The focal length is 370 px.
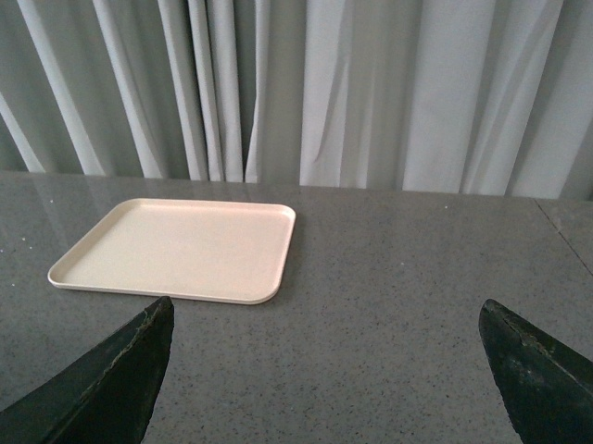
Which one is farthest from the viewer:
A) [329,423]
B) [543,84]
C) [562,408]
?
[543,84]

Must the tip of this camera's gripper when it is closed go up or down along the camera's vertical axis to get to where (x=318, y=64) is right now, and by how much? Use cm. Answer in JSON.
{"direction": "up", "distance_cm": 26.9}

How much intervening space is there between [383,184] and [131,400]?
0.663 meters

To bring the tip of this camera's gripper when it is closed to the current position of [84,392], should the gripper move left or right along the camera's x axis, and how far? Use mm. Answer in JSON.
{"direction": "left", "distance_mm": 45}

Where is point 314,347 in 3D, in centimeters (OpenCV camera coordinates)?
(1.8, 12.6, 38.4)

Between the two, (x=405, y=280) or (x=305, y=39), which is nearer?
(x=405, y=280)

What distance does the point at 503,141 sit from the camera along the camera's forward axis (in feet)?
1.923

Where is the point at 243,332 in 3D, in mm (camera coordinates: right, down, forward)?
(-59, 116, 403)

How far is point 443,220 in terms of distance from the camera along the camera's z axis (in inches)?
23.43

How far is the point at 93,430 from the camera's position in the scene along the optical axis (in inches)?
2.61

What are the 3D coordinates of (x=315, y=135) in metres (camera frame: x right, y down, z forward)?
(0.032, -0.155, 0.630)

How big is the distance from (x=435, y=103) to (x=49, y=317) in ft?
1.987

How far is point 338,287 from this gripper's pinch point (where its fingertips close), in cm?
37.0

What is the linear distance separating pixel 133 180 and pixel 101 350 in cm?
73.5

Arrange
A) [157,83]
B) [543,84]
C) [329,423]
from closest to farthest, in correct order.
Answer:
[329,423] < [543,84] < [157,83]

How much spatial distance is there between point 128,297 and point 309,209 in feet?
1.025

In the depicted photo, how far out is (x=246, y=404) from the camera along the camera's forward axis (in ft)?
1.084

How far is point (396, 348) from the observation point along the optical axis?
0.382m

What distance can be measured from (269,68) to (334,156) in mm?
183

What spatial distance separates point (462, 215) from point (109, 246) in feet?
1.833

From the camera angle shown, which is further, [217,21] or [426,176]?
[426,176]

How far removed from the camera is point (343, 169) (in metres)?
0.668

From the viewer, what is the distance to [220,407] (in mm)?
329

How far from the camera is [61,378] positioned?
0.222ft

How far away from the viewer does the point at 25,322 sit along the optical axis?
0.421 m

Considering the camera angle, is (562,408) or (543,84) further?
(543,84)

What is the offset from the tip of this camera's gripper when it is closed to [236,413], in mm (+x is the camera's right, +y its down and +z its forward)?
(-61, 143, 223)
